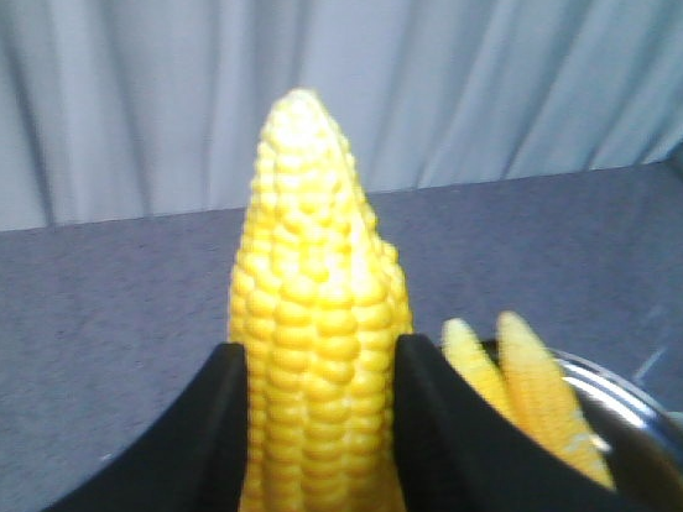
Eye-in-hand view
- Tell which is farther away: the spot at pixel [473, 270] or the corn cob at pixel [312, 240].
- The spot at pixel [473, 270] lies farther out.
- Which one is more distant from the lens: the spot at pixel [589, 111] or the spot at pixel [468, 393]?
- The farther one is the spot at pixel [589, 111].
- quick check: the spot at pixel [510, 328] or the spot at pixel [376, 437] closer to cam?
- It looks like the spot at pixel [376, 437] is nearer.
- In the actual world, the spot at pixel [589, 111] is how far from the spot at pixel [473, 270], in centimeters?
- Just about 27.6 centimetres.
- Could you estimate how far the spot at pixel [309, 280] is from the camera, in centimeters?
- It's 10.7 centimetres away.
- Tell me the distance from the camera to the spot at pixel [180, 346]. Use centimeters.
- Close to 54.8 centimetres.
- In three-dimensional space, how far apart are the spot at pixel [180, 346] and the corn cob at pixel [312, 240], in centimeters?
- They're about 46.8 centimetres apart.
